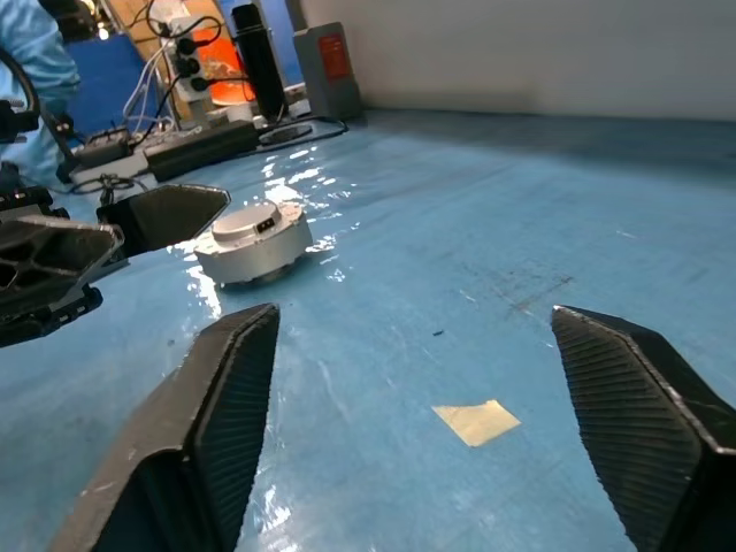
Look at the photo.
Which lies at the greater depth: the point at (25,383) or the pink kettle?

This photo doesn't show any pink kettle.

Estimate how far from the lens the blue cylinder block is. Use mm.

I don't see a blue cylinder block.

At which pixel can you see the motor housing, and how far away, in mm?

(254,242), 324 millimetres

